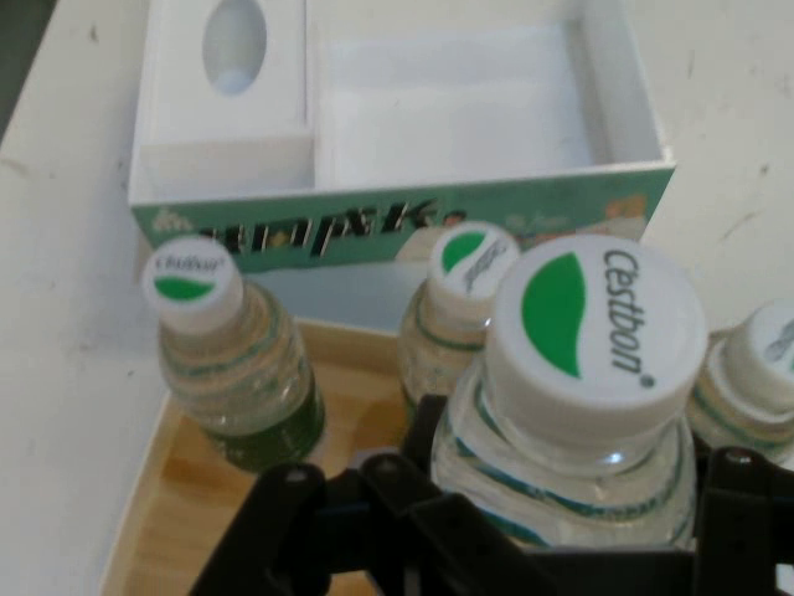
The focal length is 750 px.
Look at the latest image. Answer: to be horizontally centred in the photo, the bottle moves right.
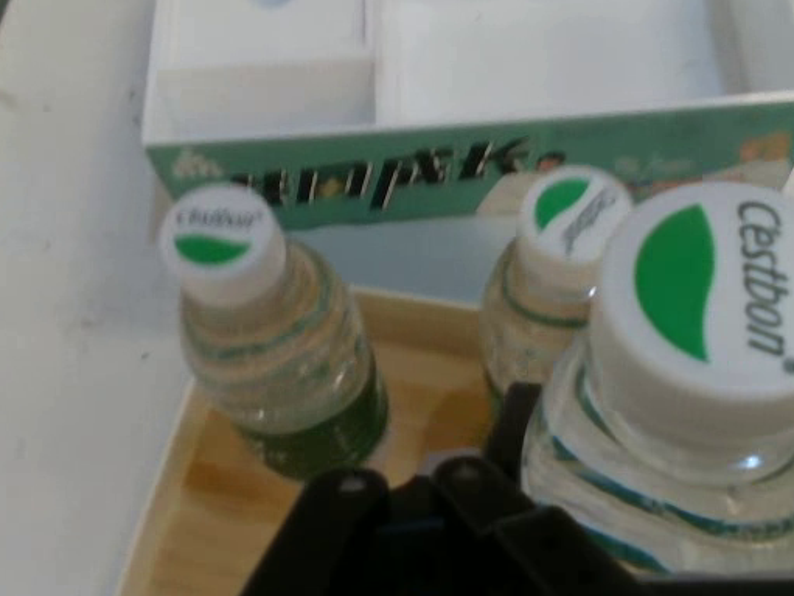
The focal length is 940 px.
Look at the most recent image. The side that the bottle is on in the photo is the left.
